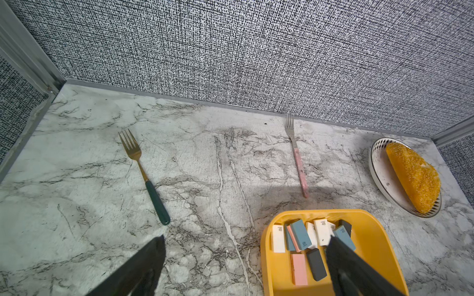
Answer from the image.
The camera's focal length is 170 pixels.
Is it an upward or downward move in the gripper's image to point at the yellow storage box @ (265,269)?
Head down to aim at the yellow storage box @ (265,269).
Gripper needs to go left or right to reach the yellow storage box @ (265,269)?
My answer: right.
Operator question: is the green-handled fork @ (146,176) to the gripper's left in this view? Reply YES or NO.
YES
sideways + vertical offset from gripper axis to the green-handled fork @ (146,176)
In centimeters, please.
The in-plane displacement from the gripper axis to the green-handled fork @ (146,176) amounts to 17.8 cm left and 9.2 cm down.
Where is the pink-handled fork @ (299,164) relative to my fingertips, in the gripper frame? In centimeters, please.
The fingertips will meet the pink-handled fork @ (299,164) after a gripper-frame move of 13.6 cm right, 11.9 cm down and 27.7 cm forward.
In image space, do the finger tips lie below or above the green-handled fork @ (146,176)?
In the photo, the finger tips are below the green-handled fork @ (146,176).
